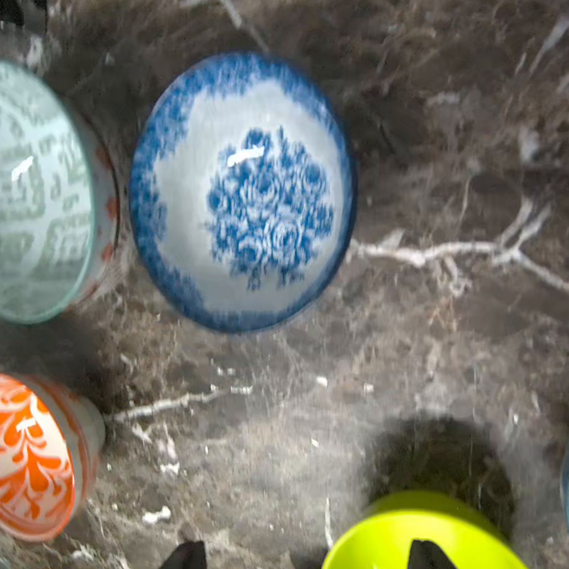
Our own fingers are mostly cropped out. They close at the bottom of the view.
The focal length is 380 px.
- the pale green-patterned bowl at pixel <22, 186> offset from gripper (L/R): left 17 cm
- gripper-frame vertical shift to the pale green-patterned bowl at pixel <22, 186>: up 6 cm
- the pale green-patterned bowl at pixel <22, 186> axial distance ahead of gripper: 18 cm
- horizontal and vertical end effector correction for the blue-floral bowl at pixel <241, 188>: left 4 cm, up 6 cm
